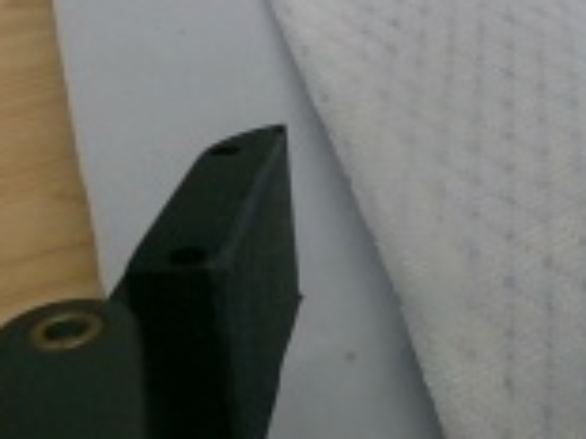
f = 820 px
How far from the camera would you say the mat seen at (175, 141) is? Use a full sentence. The mat seen at (175, 141) is at a depth of 16.2 cm.
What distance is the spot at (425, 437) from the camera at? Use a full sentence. The spot at (425, 437) lies at roughly 12.3 cm from the camera.
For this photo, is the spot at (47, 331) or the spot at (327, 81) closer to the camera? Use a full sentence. The nearer to the camera, of the spot at (47, 331) and the spot at (327, 81), is the spot at (47, 331).
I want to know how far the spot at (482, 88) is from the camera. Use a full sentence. The image puts the spot at (482, 88) at a depth of 15.5 cm.
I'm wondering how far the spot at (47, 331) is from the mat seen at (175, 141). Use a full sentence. The mat seen at (175, 141) and the spot at (47, 331) sit about 8.9 cm from each other.
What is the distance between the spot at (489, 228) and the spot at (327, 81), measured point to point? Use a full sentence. The vector from the spot at (489, 228) to the spot at (327, 81) has a length of 4.5 cm.
